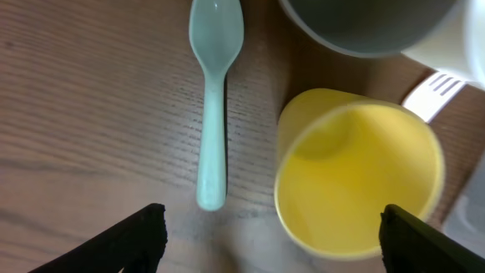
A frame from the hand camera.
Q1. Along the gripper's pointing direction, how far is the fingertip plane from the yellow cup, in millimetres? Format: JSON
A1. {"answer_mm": 88}

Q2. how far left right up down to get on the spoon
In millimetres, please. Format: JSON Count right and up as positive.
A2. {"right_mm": -32, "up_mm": 57}

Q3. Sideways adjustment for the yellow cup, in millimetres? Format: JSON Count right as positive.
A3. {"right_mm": 63}

